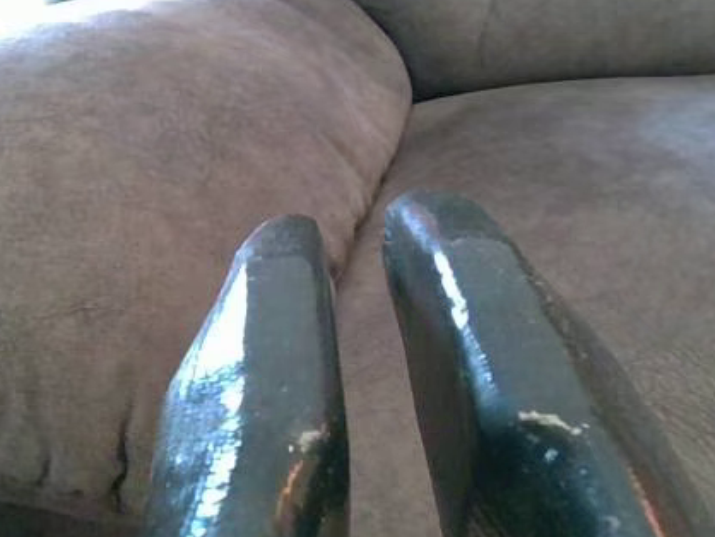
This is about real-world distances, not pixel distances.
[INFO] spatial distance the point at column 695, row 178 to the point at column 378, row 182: 18.3 centimeters
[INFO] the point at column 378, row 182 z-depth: 45.8 centimeters
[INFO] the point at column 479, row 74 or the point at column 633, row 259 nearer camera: the point at column 633, row 259
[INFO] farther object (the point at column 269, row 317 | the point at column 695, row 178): the point at column 695, row 178
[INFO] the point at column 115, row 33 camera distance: 33.7 centimeters
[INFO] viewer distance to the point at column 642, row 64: 61.9 centimeters
